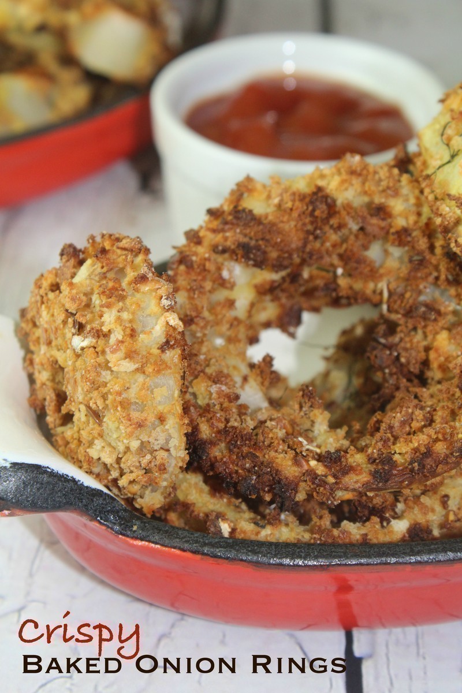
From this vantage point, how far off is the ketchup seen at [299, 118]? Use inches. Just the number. 13.8
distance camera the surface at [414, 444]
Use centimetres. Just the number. 24.2
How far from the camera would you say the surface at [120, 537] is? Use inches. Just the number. 9.3
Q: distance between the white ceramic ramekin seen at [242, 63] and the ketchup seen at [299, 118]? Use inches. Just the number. 1.6
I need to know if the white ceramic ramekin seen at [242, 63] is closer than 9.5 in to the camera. No
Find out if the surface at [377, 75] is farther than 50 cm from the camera No
